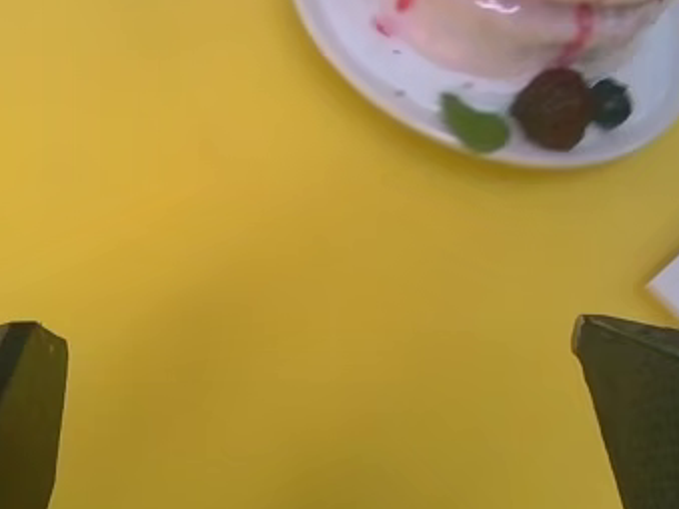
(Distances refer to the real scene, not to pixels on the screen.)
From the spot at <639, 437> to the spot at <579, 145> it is 5.2 inches.
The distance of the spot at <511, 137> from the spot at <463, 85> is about 0.7 inches.
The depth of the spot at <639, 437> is 3.5 inches.
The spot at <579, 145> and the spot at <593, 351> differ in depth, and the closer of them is the spot at <593, 351>.
